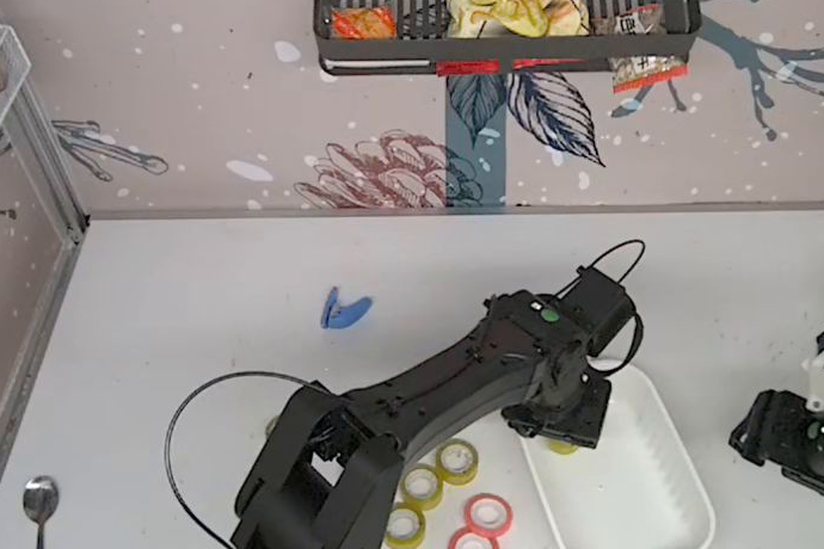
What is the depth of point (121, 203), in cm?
125.3
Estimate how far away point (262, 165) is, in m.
1.22
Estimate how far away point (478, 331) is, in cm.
69.3
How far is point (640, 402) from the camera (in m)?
0.97
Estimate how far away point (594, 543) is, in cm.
89.6
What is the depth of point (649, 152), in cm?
122.1
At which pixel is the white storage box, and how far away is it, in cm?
(635, 501), 94.1 cm
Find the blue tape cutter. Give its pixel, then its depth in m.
(337, 315), 1.095 m
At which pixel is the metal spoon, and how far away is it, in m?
(41, 492), 0.943 m
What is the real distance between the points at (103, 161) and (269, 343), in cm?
37.7
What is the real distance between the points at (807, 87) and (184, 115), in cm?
82.7
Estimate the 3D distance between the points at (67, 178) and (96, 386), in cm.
33.8
